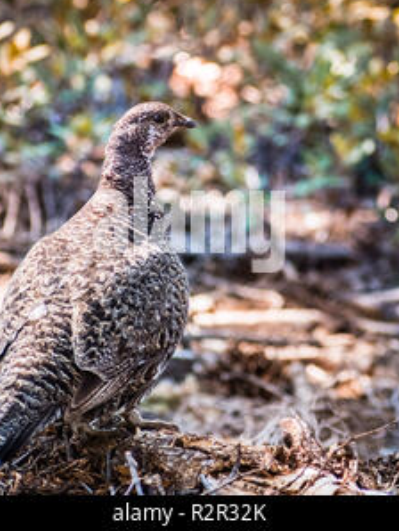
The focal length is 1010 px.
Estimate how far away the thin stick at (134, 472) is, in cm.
396.3
